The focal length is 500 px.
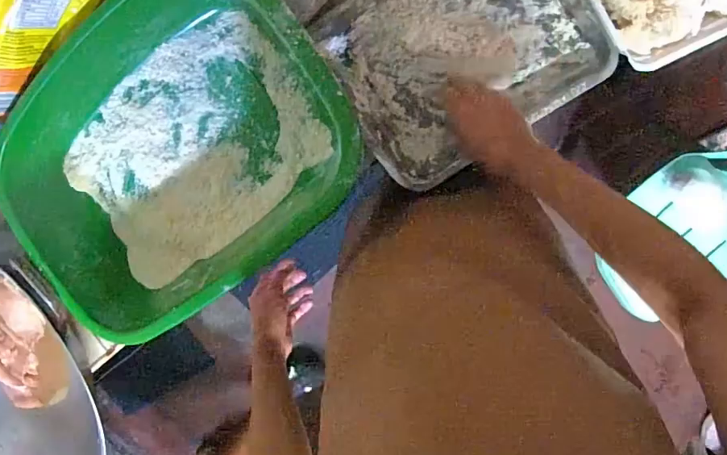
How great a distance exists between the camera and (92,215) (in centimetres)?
56.6

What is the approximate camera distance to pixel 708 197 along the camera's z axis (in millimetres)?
906

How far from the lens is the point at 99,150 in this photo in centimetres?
56.0

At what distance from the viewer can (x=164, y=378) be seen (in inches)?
65.73

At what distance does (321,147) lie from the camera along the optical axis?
54.0cm

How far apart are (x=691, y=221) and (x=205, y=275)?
1.033 metres

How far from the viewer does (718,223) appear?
0.949m

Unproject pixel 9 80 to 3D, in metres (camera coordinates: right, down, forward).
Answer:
(-0.382, -0.182, 0.424)

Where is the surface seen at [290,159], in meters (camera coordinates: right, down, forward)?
(-0.081, -0.077, 0.548)

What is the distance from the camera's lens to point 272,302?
65.1 centimetres

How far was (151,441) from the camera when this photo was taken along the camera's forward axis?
5.731 ft

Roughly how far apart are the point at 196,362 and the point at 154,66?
135.3 cm

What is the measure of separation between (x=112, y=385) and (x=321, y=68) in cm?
172.8

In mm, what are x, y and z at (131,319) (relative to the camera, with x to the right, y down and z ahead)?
(-274, 98, 530)

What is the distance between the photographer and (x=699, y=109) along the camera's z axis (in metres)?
1.206

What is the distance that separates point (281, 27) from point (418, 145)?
0.306m
